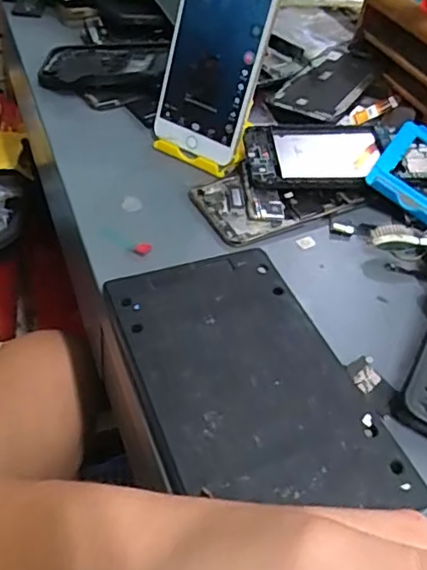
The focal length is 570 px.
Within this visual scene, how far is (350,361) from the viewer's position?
33.8 cm

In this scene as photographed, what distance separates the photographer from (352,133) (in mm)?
482

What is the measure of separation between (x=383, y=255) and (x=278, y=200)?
0.09m

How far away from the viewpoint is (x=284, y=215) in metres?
0.42

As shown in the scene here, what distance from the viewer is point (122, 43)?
549 mm

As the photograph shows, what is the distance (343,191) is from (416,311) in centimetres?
11.3

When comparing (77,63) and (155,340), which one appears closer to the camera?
(155,340)

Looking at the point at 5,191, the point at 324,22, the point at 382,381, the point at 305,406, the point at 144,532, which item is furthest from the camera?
the point at 5,191

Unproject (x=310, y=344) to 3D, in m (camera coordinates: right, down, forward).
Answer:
(0.055, 0.033, 0.333)

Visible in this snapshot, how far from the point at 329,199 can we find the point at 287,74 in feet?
0.56

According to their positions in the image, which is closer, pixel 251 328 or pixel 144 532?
pixel 144 532

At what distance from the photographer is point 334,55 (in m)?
0.56

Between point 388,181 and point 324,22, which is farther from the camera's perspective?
point 324,22

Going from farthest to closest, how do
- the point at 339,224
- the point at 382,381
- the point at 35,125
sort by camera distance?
the point at 35,125, the point at 339,224, the point at 382,381

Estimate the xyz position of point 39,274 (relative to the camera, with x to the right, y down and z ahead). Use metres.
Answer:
(-0.306, -0.018, 1.001)

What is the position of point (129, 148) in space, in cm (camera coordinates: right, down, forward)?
(-7.0, -11.3, 46.7)

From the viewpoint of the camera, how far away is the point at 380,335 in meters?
0.36

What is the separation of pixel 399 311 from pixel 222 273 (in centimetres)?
12.0

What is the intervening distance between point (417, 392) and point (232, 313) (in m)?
0.11

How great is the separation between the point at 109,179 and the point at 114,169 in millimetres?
15

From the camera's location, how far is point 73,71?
518mm

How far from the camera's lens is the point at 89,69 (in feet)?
1.69

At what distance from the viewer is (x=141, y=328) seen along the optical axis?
0.32 metres
